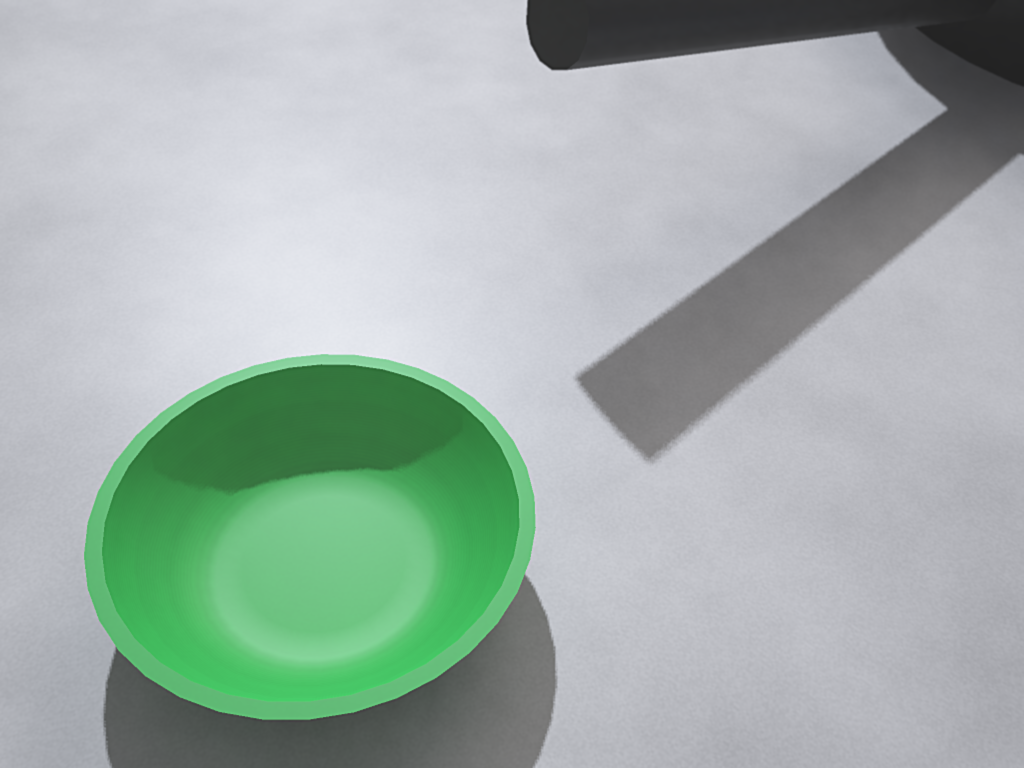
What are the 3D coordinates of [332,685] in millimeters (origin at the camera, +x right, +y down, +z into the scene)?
(-31, 52, 175)

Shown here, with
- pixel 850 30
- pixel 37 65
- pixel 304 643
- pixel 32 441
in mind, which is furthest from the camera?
pixel 37 65

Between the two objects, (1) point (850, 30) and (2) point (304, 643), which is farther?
(1) point (850, 30)

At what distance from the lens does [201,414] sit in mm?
204

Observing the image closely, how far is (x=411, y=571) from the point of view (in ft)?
0.645

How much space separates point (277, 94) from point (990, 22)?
0.765 feet

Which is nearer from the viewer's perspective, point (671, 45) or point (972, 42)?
point (671, 45)

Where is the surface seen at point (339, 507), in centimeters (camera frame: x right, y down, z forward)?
(-3.5, 2.5, 20.6)

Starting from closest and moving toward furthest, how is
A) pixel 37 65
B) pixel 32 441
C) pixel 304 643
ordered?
1. pixel 304 643
2. pixel 32 441
3. pixel 37 65

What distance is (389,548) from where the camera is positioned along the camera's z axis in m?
0.200

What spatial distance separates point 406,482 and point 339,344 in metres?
0.050

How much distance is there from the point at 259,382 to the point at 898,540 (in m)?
0.137

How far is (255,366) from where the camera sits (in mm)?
210

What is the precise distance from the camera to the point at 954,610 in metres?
0.201

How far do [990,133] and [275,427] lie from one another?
0.813 ft

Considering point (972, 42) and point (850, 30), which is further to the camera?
point (972, 42)

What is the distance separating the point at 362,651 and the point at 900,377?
0.476ft

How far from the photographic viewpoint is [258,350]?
0.794 feet

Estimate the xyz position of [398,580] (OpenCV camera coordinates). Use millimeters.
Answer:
(-22, 38, 195)

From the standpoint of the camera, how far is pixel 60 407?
227 millimetres

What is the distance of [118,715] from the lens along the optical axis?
7.03 inches

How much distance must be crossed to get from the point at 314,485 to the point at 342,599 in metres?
0.028

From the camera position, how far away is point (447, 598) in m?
0.190
